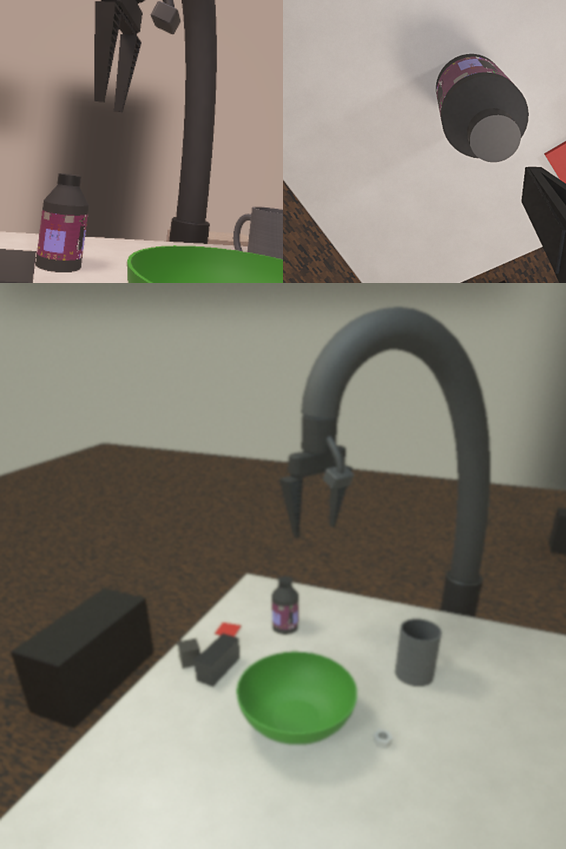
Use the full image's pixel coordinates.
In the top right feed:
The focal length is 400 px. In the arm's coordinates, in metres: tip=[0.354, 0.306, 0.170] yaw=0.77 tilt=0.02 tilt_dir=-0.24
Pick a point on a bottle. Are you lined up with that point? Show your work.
Bottle: pixel (480, 108)
Spot straight below the gripper: (403, 58)
Error right in the picture ≈ 0.050 m
Error up in the picture ≈ -0.011 m
Picture right, in the arm's axes = (cos(yaw), sin(yaw)) = (cos(0.77), sin(0.77)) = (0.718, 0.696)
Picture up, in the arm's axes = (-sin(yaw), cos(yaw)) = (-0.696, 0.718)
Move = error right × picture right + error up × picture up = 0.050 × (0.718, 0.696) + (-0.011) × (-0.696, 0.718) = (0.044, 0.027) m
Target = tip + move = (0.354, 0.306) + (0.044, 0.027) = (0.398, 0.333) m
Length of the move = √(0.044² + 0.027²) = 0.052 m
Lined up (within 0.02 m)? 0.052 ≥ 0.02, so no
